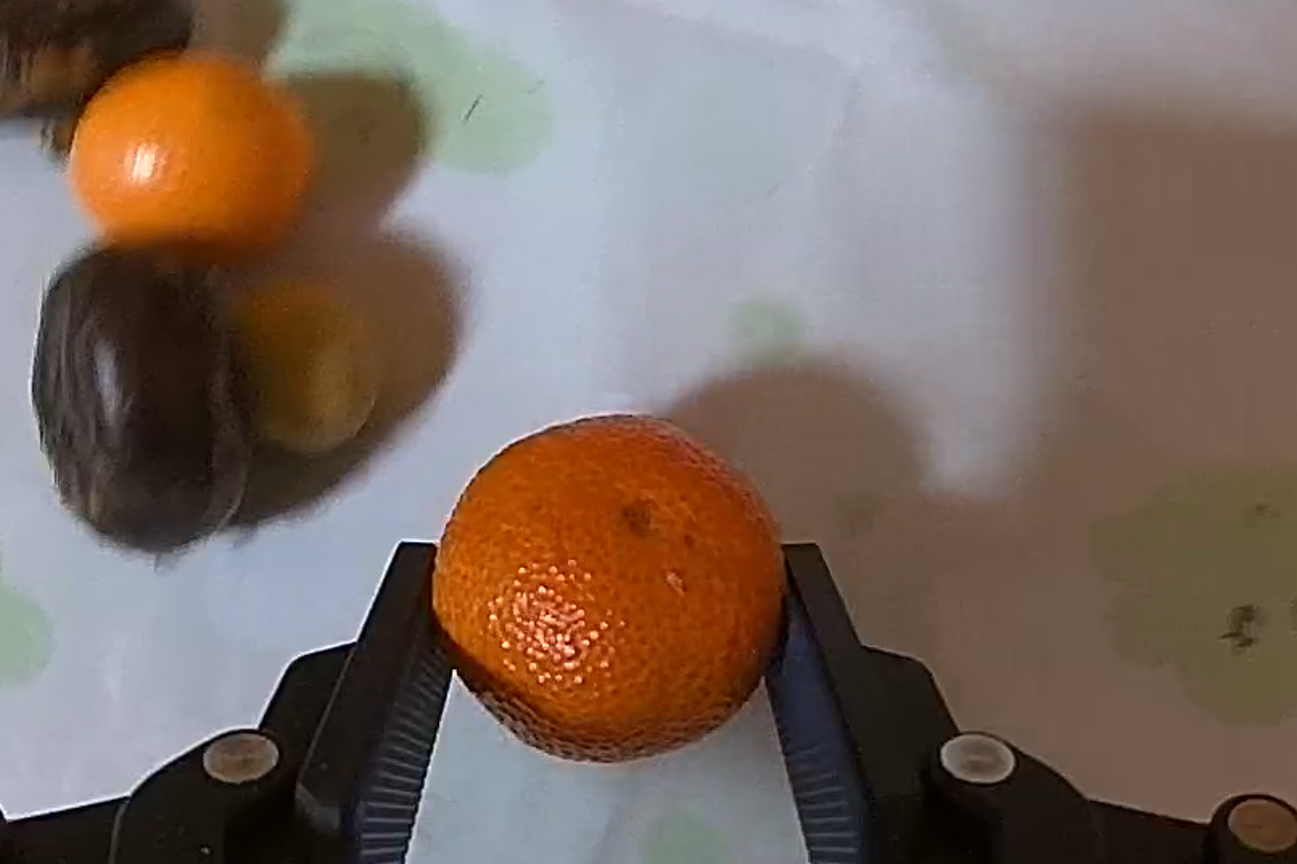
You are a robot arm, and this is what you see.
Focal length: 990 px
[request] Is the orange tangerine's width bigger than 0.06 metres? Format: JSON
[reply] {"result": false}
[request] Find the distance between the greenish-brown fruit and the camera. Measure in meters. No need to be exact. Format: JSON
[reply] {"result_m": 0.13}
